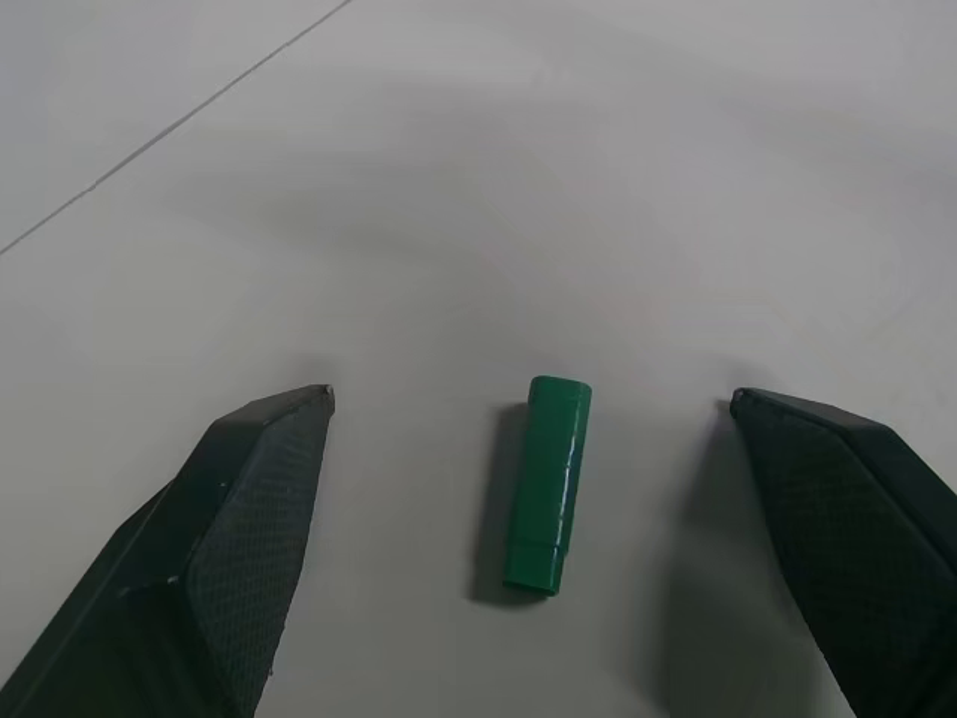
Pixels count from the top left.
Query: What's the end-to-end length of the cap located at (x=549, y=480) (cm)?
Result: 3.2 cm
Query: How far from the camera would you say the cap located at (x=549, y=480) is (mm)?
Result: 87 mm
